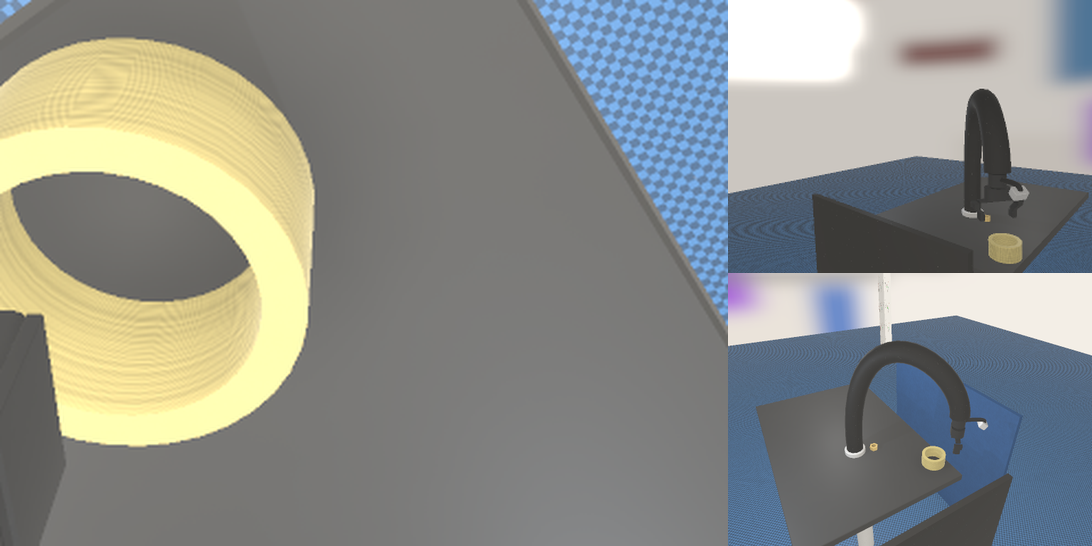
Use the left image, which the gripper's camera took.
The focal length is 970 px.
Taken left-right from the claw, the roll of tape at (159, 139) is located 0.05 meters to the left.
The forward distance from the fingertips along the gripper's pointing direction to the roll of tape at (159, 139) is 0.10 meters.
